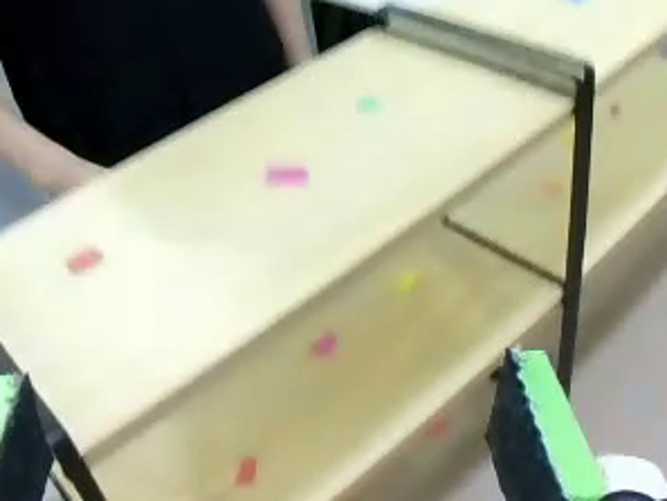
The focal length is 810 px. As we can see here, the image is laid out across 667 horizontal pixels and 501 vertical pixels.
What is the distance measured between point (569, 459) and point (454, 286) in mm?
573

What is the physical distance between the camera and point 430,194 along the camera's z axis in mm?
476

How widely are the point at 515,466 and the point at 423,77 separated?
475 millimetres

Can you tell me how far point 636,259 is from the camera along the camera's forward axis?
0.90m

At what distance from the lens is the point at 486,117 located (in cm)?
52.7

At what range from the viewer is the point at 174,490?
549mm

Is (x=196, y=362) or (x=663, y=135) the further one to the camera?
(x=663, y=135)

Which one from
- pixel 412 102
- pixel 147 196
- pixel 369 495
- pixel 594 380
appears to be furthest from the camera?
pixel 594 380

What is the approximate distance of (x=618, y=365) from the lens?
0.79 meters

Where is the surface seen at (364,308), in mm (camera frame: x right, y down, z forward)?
(26, 48, 668)

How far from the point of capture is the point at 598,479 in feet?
0.35

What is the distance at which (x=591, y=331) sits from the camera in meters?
0.83

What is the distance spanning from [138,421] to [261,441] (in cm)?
21.0

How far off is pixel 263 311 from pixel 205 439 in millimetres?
203

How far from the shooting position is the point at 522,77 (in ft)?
1.82

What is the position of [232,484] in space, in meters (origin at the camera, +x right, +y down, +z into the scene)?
(-0.068, 0.163, 0.549)

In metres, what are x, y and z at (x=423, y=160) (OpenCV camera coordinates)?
(0.056, -0.055, 0.502)

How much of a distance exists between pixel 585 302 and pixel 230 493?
0.48 metres

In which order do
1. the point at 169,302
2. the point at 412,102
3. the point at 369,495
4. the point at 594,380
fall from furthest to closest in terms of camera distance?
the point at 594,380, the point at 369,495, the point at 412,102, the point at 169,302

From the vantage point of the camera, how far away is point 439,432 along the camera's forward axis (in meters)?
0.76

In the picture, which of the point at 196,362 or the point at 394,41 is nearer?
the point at 196,362

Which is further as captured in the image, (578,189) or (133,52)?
(133,52)

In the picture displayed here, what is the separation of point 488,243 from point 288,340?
19.9cm
